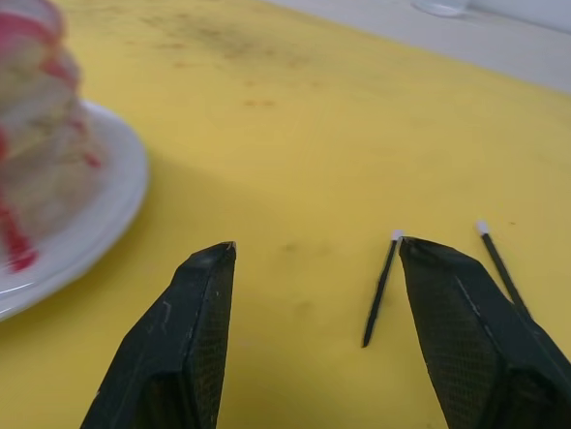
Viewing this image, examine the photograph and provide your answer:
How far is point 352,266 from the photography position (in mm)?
144

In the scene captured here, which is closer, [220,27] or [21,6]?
[21,6]

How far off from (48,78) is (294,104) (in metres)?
0.146

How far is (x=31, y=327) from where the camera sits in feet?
0.360

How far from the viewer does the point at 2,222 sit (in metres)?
0.103

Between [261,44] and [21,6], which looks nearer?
[21,6]

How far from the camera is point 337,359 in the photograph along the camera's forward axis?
11.6cm

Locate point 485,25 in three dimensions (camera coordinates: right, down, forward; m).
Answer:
(0.251, -0.237, 0.464)

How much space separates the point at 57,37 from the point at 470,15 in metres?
0.515

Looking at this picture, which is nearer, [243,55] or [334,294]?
[334,294]

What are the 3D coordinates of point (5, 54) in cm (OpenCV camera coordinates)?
(-6.7, -3.8, 8.9)

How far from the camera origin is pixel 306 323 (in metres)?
0.124

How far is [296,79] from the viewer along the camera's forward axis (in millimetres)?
248

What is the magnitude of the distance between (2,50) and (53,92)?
0.015m

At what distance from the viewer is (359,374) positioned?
113 millimetres

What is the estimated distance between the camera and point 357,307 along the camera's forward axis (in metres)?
0.131

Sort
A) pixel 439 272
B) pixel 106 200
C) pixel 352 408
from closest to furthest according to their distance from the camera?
pixel 439 272
pixel 352 408
pixel 106 200

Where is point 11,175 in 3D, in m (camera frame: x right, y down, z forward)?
(-0.073, -0.010, 0.100)

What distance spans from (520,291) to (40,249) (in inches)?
6.74

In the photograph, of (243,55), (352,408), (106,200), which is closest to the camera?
(352,408)

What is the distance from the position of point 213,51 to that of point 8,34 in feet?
0.598

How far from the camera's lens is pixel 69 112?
11.1cm

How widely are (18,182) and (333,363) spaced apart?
0.104 metres
